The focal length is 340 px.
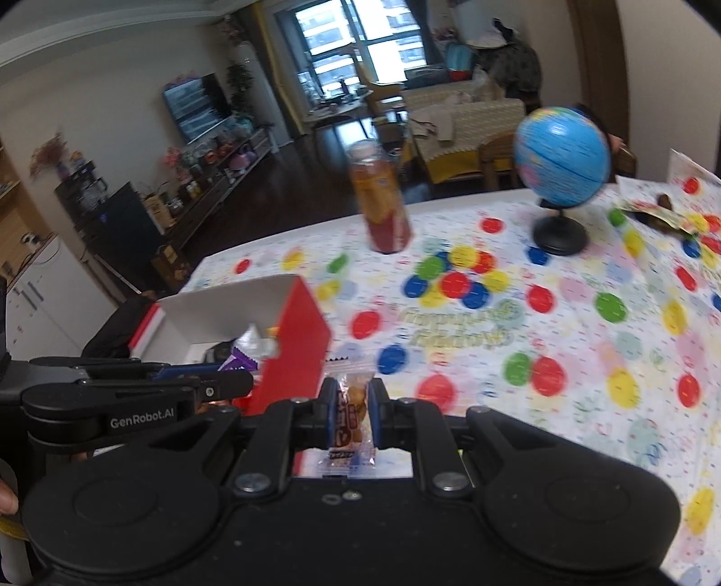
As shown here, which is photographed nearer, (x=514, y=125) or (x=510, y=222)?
(x=510, y=222)

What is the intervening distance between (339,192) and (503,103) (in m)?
1.477

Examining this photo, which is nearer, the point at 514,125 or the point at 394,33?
the point at 514,125

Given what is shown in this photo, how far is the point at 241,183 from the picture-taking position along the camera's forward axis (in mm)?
3701

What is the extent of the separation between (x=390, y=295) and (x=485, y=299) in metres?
0.136

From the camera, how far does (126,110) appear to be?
216.2cm

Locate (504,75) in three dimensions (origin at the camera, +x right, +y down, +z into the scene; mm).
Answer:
(870, -1340, 1450)

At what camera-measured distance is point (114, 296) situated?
2.097 m

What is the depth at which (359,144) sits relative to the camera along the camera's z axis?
0.453 meters

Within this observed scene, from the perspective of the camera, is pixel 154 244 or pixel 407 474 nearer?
pixel 407 474

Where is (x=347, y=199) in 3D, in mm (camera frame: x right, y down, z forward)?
(-49, -811, 2454)

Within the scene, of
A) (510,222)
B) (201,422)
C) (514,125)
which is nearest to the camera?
(201,422)

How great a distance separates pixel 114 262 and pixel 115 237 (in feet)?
0.735

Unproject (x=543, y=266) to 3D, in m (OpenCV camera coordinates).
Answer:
(0.270, -0.059, 0.422)

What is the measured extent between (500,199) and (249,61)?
4640 mm

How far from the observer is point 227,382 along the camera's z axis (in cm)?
18.6

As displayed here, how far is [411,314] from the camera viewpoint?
1.446 ft

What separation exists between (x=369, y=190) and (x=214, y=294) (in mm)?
272

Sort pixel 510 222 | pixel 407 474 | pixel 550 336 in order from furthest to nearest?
pixel 510 222 > pixel 550 336 > pixel 407 474

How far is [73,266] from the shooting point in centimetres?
152.3

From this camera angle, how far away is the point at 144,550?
1.29 inches

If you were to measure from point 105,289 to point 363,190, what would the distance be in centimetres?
244.7

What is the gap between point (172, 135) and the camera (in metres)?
2.789
